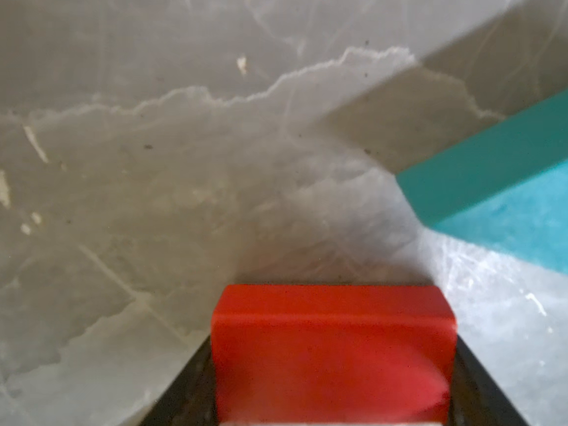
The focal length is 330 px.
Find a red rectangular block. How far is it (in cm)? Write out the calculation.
Location: (323, 354)
Edges: (212, 354), (454, 354)
Span in pixels = 454 − 212 = 242 px
Physical span ≈ 5.7 cm
Depth = focal length × physical span ÷ span in pixels = 330 × 5.7 ÷ 242 = 7.8 cm
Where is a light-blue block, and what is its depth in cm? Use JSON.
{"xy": [564, 188], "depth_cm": 5.5}
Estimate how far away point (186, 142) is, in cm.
8.4
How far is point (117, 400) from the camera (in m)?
0.10
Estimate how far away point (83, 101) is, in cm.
8.2
